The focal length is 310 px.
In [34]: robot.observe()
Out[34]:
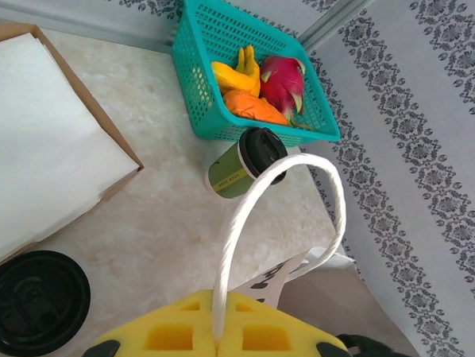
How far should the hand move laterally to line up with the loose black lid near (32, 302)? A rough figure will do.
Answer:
left: 171 mm
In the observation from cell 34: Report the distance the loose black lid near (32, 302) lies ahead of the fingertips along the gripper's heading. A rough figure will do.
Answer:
~142 mm
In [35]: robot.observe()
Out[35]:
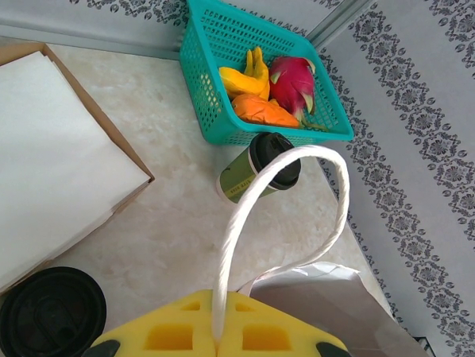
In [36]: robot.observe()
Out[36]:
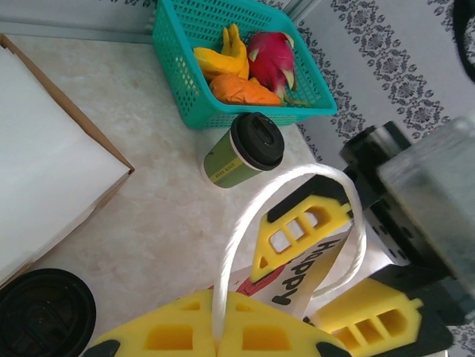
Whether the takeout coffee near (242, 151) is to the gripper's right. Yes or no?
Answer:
yes
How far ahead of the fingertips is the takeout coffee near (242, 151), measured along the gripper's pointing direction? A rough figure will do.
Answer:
~323 mm
